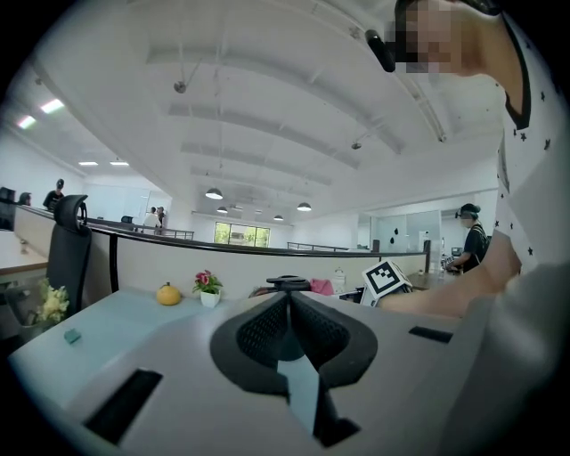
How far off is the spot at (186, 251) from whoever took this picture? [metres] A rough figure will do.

0.5

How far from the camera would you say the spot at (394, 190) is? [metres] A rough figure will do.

2.9

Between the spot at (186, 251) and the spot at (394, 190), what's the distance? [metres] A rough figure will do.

4.3

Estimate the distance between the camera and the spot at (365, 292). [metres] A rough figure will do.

0.2

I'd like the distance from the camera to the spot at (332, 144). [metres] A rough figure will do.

3.2

